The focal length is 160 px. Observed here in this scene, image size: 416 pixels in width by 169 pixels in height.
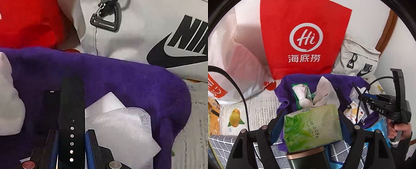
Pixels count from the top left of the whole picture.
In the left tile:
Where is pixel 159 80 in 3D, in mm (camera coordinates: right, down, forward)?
(66, -5, 185)

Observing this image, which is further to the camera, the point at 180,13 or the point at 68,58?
the point at 68,58

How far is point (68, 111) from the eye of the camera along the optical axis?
12.8cm

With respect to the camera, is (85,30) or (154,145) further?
(85,30)

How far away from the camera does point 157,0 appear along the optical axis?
0.499 ft

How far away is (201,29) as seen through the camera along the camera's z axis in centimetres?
16.2

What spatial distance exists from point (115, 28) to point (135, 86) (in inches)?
2.74

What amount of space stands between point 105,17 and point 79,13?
0.143 feet

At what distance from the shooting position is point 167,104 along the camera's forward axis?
0.17 meters

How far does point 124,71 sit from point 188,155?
135 millimetres

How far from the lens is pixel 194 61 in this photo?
18.9 cm

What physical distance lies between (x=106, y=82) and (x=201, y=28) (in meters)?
0.14

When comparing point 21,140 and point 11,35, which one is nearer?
point 21,140

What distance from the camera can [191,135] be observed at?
0.19 meters

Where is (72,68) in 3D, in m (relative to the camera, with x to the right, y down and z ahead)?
(-0.039, -0.020, 0.201)

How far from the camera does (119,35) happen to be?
18.0 cm

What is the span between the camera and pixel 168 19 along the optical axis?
160mm
